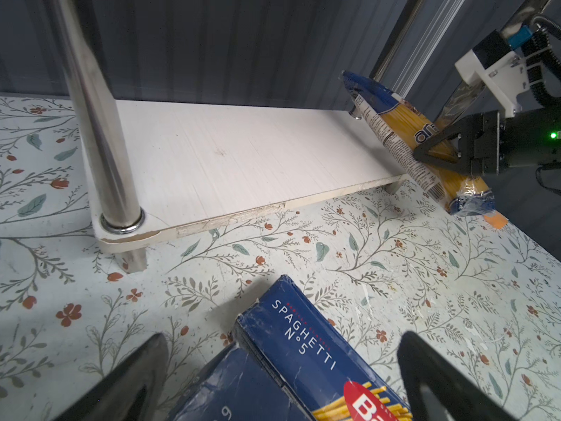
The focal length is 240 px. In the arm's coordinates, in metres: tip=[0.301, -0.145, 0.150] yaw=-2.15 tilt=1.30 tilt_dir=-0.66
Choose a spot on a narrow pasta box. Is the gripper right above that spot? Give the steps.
Narrow pasta box: pixel (314, 364)
Going straight down, the gripper lands at: (248, 392)
Offset right in the picture ≈ 0.054 m
Offset up in the picture ≈ 0.025 m
Picture right, in the arm's axes = (cos(yaw), sin(yaw)) = (cos(-2.15), sin(-2.15)) = (-0.547, -0.837)
Picture up, in the arm's axes = (-sin(yaw), cos(yaw)) = (0.837, -0.547)
Move = offset right × picture right + offset up × picture up = 0.054 × (-0.547, -0.837) + 0.025 × (0.837, -0.547) = (-0.009, -0.059) m
New position = tip + move = (0.301, -0.145) + (-0.009, -0.059) = (0.292, -0.204) m
Length of the move = √((-0.009)² + (-0.059)²) = 0.060 m
Lined up (within 0.02 m)? 0.060 ≥ 0.02, so no
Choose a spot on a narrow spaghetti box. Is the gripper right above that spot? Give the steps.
Narrow spaghetti box: pixel (232, 391)
Going straight down, the gripper lands at: (248, 392)
Offset right in the picture ≈ -0.010 m
Offset up in the picture ≈ 0.001 m
Picture right, in the arm's axes = (cos(yaw), sin(yaw)) = (cos(-2.15), sin(-2.15)) = (-0.547, -0.837)
Picture up, in the arm's axes = (-sin(yaw), cos(yaw)) = (0.837, -0.547)
Move = offset right × picture right + offset up × picture up = -0.010 × (-0.547, -0.837) + 0.001 × (0.837, -0.547) = (0.006, 0.008) m
New position = tip + move = (0.301, -0.145) + (0.006, 0.008) = (0.307, -0.137) m
Length of the move = √(0.006² + 0.008²) = 0.010 m
Lined up (within 0.02 m)? 0.010 < 0.02, so yes
